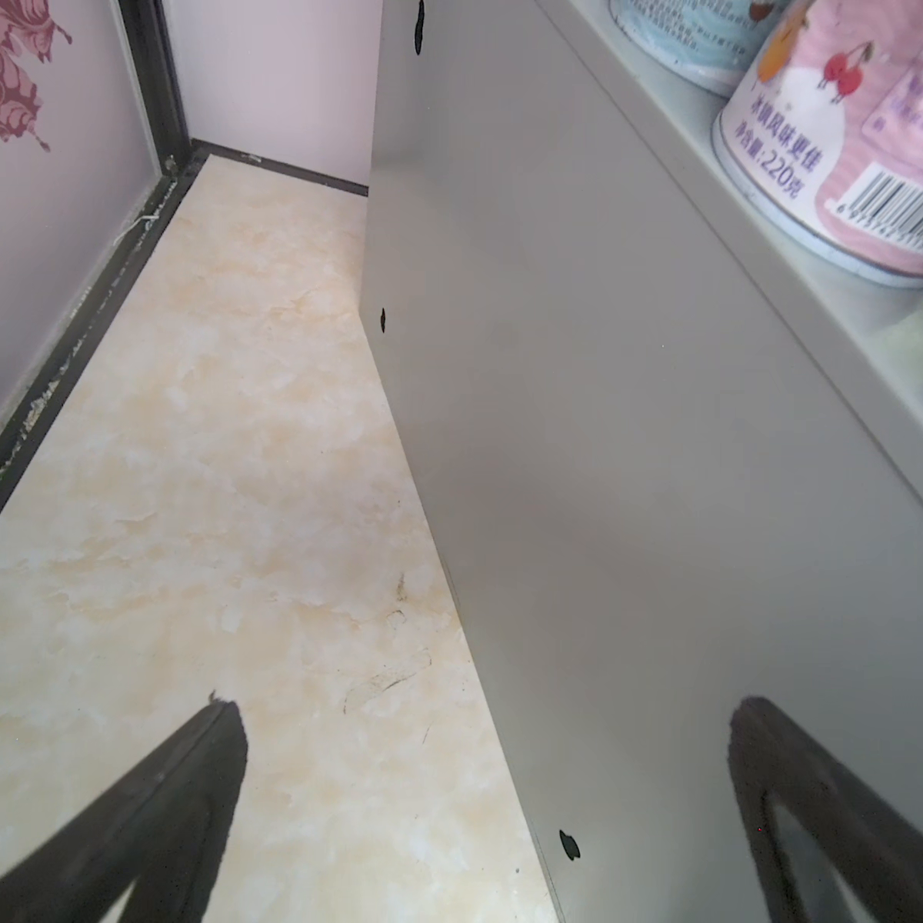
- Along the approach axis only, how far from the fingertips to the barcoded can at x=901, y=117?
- 59 mm
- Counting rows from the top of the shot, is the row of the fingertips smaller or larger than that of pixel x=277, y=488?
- Larger
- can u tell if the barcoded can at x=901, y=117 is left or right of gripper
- Right
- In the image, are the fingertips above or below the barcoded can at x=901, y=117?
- Below
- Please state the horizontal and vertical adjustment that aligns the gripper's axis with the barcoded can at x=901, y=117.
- Right by 87 mm and up by 95 mm
